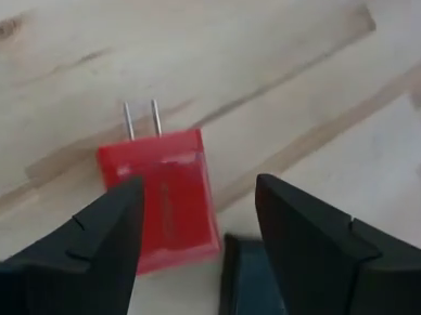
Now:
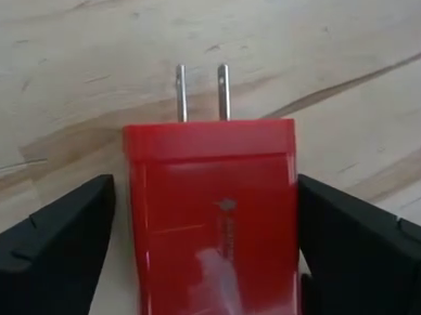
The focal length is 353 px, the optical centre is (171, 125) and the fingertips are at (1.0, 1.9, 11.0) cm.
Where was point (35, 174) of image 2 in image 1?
[36, 185]
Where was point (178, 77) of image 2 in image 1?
[125, 110]
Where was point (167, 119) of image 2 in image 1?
[123, 138]
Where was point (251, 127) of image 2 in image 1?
[174, 137]
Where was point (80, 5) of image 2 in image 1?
[56, 69]
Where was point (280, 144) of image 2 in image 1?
[194, 146]
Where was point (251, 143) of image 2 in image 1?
[172, 146]
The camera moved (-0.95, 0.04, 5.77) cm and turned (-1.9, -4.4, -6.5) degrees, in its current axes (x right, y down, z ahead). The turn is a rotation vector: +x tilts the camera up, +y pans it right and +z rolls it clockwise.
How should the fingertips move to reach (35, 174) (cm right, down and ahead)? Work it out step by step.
In image 1: (36, 185)
Lens distortion: small
Corrected for the turn = (36, 185) rotated by (1.9, 4.4, 6.5) degrees = (62, 158)
Parallax in x = 62 - 35 = 27 px
Pixels from centre = 62 - 171 = -109 px
Depth = (focal length · move right - pixels from centre · move ahead) / parallax = (353 · (-0.95) - (-109) · 5.77) / 27 = (-335.35 - (-628.93)) / 27 = 293.58 / 27 = 10.9 cm
Right of the camera = (x - centre x) · depth / focal length = (35 - 171) · 10.9 / 353 = -4.2 cm
Down from the camera = (y - centre y) · depth / focal length = (174 - 125) · 10.9 / 353 = 1.5 cm
Offset = (right, down, depth) - fingertips = (-4.2, 1.5, 10.9) - (1.0, 1.9, 11.0) = (-5.2, -0.4, -0.1) cm
If I closed now, would that point be between the fingertips? no
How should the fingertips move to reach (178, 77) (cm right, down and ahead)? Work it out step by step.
In image 1: (125, 110)
Lens distortion: small
Corrected for the turn = (125, 110) rotated by (1.9, 4.4, 6.5) degrees = (155, 95)
Parallax in x = 155 - 178 = -23 px
Pixels from centre = 155 - 171 = -16 px
Depth = (focal length · move right - pixels from centre · move ahead) / parallax = (353 · (-0.95) - (-16) · 5.77) / (-23) = (-335.35 - (-92.32)) / (-23) = -243.03 / (-23) = 10.6 cm
Right of the camera = (x - centre x) · depth / focal length = (178 - 171) · 10.6 / 353 = 0.2 cm
Down from the camera = (y - centre y) · depth / focal length = (77 - 125) · 10.6 / 353 = -1.4 cm
Offset = (right, down, depth) - fingertips = (0.2, -1.4, 10.6) - (1.0, 1.9, 11.0) = (-0.8, -3.3, -0.4) cm
If I closed now, would that point be between the fingertips? no
